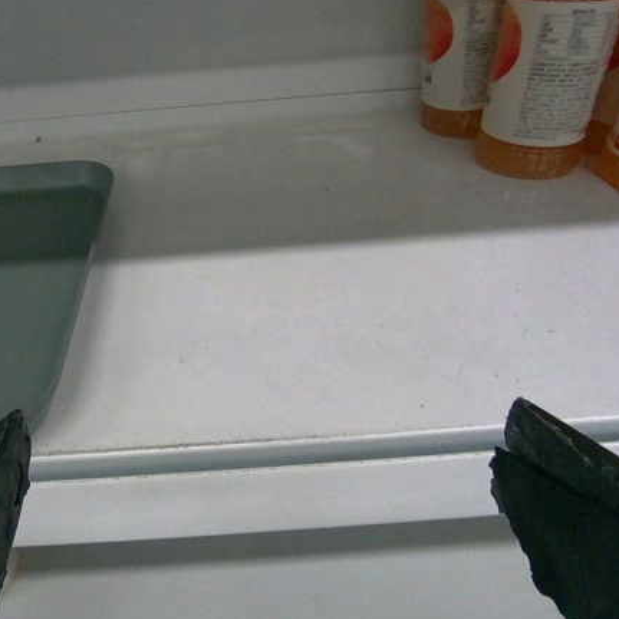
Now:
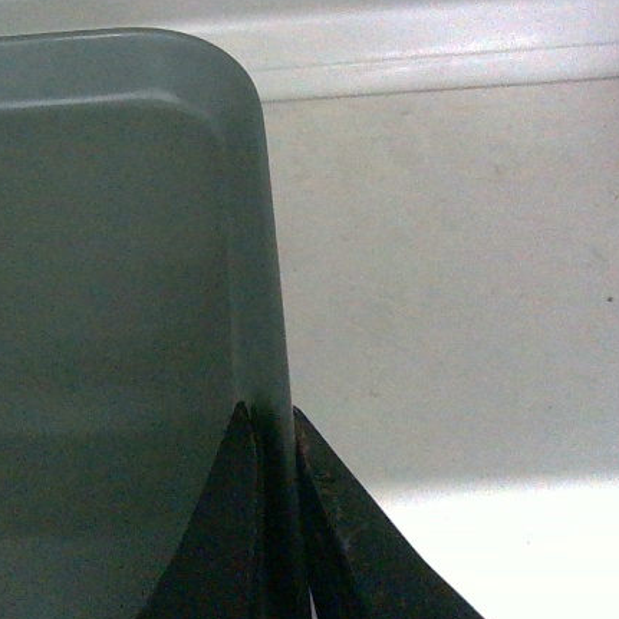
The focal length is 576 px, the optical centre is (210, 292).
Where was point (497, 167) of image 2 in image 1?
[282, 148]
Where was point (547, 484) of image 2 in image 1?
[270, 259]
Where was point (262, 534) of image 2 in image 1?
on the gripper
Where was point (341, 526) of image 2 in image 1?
on the gripper
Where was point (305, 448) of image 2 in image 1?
on the gripper
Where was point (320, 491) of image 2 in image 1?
on the gripper
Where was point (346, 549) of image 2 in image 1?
on the gripper
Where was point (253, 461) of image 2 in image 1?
on the gripper
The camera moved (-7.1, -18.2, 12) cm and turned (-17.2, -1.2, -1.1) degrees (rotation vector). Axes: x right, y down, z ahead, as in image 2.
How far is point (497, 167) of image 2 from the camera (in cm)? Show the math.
Match in image 1: (282, 148)
Lens distortion: small
With the camera's turn undone = (282, 148) rotated by (17.2, 1.2, 1.1) degrees = (310, -56)
Disparity in y = -56 − 167 = -223 px
Pixels from centre = -56 − 292 = -348 px
Depth = (focal length × move down − pixels from centre × move ahead) ÷ disparity = (576 × (-18.2) − (-348) × 12) ÷ (-223) = (-10483.2 − (-4176)) ÷ (-223) = -6307.2 ÷ (-223) = 28.3 cm
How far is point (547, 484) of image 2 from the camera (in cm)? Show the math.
Match in image 1: (270, 259)
Lens distortion: small
With the camera's turn undone = (270, 259) rotated by (17.2, 1.2, 1.1) degrees = (289, 78)
Disparity in y = 78 − 484 = -406 px
Pixels from centre = 78 − 292 = -214 px
Depth = (focal length × move down − pixels from centre × move ahead) ÷ disparity = (576 × (-18.2) − (-214) × 12) ÷ (-406) = (-10483.2 − (-2568)) ÷ (-406) = -7915.2 ÷ (-406) = 19.5 cm
